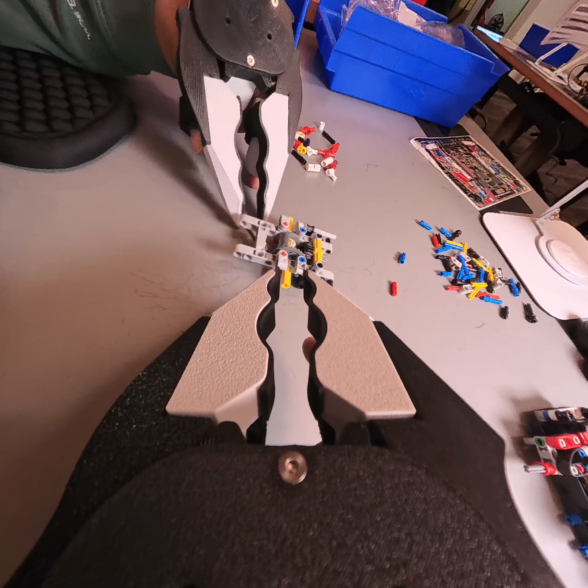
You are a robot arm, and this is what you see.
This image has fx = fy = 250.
Let me know whether the assembly at (286, 248) is farther from the camera than 480 mm. Reply YES or NO.
NO
Which would the camera see as farther away: the instruction booklet at (471, 168) or the spot at (36, 319)?
The instruction booklet at (471, 168)
How far away from the viewer does the spot at (170, 234) sit? A rough figure will do.
203 mm
Depth reading at the spot at (474, 98)? A rough figure will do.
437 mm
Give me the depth of the spot at (273, 4). A rough figure will do.
172 mm
Need depth of the spot at (301, 119) from the camera. A rough figure will do.
351 mm
Would the spot at (209, 366) be more than 100 mm from the camera in this shot? Reply YES or NO.
NO
